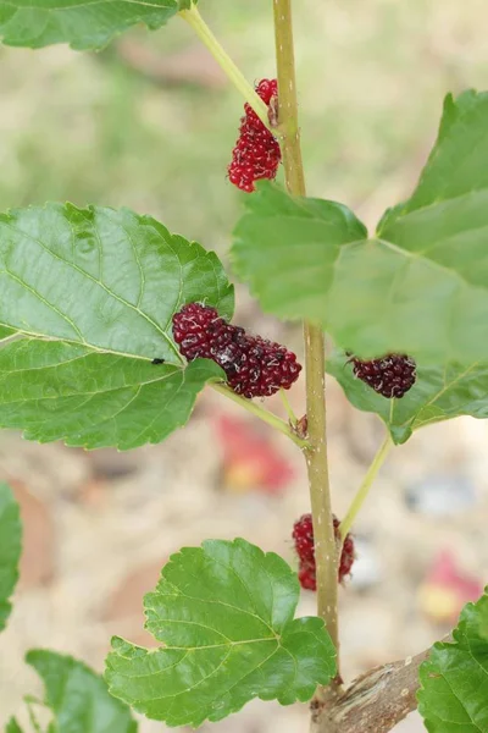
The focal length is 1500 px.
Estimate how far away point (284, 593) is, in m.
0.35
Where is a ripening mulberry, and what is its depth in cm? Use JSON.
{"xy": [234, 352], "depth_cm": 34.7}
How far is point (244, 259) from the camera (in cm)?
27.6
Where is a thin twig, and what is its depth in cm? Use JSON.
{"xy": [365, 486], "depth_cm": 36.3}
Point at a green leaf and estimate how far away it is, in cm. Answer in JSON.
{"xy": [222, 639], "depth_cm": 35.0}
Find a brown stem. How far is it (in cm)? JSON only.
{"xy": [372, 700], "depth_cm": 34.7}
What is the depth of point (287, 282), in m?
0.27
